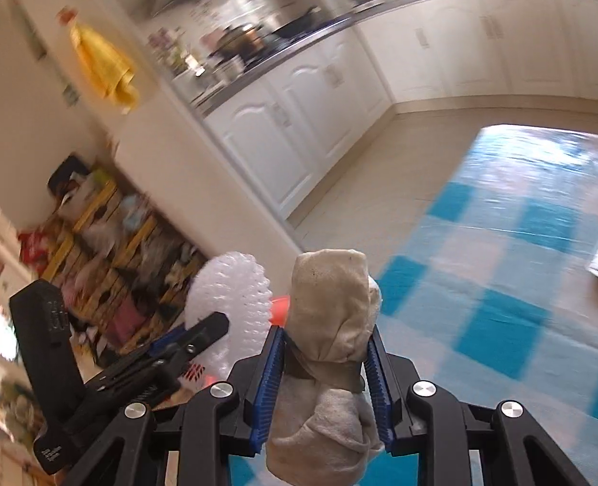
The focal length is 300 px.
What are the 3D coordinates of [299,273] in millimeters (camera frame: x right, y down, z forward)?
(0, 13, 123)

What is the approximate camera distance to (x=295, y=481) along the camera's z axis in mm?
82

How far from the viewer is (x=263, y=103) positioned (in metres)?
1.25

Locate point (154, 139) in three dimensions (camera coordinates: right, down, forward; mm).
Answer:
(-447, -318, 785)

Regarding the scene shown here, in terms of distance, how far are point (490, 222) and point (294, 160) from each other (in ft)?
4.17

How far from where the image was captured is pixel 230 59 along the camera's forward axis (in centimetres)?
112.4

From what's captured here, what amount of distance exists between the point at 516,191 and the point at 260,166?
46.75 inches

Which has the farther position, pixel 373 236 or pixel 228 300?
pixel 373 236

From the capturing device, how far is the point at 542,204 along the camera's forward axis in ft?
0.66

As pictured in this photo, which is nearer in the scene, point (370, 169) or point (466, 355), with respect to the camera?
point (466, 355)

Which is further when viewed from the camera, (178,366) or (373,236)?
(373,236)

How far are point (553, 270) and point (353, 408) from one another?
0.628ft

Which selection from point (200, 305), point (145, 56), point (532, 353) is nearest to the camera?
point (532, 353)

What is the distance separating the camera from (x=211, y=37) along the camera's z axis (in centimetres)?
147.1

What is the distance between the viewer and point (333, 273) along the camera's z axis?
0.12m

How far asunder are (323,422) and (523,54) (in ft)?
5.64

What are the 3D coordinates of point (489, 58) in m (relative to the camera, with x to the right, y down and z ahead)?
(0.970, -1.013, 1.088)

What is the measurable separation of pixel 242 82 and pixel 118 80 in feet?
2.16

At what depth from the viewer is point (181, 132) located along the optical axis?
0.83 metres

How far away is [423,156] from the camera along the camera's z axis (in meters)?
1.37

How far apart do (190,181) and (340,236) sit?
690 millimetres

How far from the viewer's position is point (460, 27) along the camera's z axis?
3.485ft

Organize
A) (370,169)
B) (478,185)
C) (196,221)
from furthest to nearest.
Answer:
(370,169) > (196,221) > (478,185)
